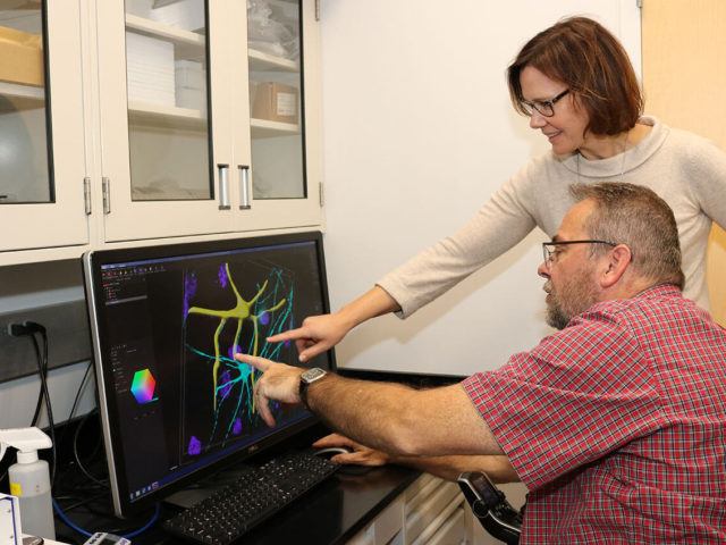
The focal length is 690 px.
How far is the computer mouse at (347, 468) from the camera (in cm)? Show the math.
Opposite edges: (315, 451), (372, 469)
Real span ≈ 13.8 cm
Span in the image = √((372 - 315)² + (469 - 451)²) = 60 px
Depth = focal length · real span / span in the image = 690 · 13.8 / 60 = 158.7 cm
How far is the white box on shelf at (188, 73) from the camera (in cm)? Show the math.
Opposite edges: (174, 74), (206, 74)
Real span ≈ 7.8 cm
Span in the image = 206 - 174 = 32 px
Depth = focal length · real span / span in the image = 690 · 7.8 / 32 = 168.2 cm
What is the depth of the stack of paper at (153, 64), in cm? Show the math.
Opposite edges: (150, 36), (150, 103)
Real span ≈ 15.3 cm
Span in the image = 103 - 36 = 67 px
Depth = focal length · real span / span in the image = 690 · 15.3 / 67 = 157.6 cm
